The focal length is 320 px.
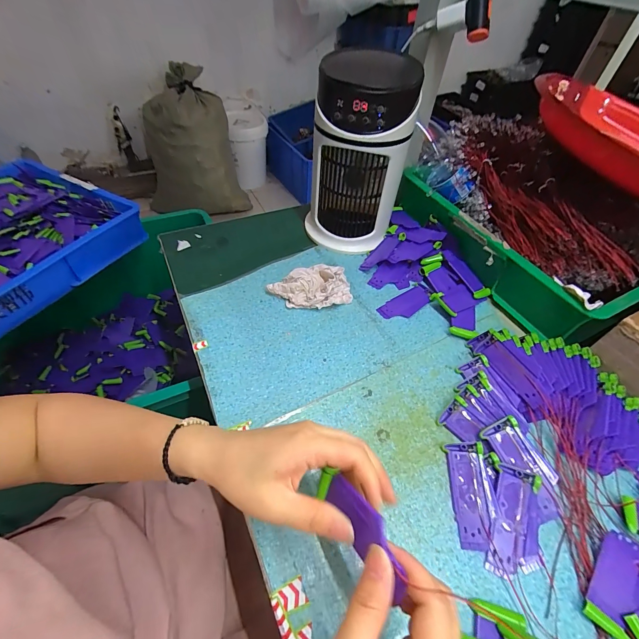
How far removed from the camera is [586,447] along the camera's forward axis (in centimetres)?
32.4

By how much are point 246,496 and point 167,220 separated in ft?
2.41

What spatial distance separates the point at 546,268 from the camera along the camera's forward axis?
1.435 feet

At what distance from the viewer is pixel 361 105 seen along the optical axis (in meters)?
0.38

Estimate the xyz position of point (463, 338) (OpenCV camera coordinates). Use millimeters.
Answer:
(187, 25, 424)

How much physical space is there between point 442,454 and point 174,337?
687 mm

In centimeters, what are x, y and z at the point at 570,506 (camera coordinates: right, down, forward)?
(23.5, 17.5, 30.4)

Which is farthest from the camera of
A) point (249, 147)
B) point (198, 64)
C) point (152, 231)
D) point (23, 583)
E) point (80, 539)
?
point (249, 147)

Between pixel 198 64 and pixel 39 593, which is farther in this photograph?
pixel 198 64

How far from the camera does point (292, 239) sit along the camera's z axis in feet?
1.77

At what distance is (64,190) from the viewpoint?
0.69 m

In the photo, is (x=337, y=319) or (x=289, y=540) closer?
(x=289, y=540)

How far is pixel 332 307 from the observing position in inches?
17.59

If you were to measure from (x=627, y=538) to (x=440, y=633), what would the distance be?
0.806 ft

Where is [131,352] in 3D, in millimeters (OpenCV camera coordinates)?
(-457, 81, 784)

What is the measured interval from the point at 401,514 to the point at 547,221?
405 mm

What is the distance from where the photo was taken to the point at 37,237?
25.33 inches

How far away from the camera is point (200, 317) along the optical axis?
1.395 feet

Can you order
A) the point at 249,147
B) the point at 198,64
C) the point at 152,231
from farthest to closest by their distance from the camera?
the point at 249,147 > the point at 198,64 > the point at 152,231

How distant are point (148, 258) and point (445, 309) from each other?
0.71 metres

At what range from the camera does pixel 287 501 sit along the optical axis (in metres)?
0.21

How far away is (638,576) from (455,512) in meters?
0.14

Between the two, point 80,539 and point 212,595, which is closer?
point 80,539
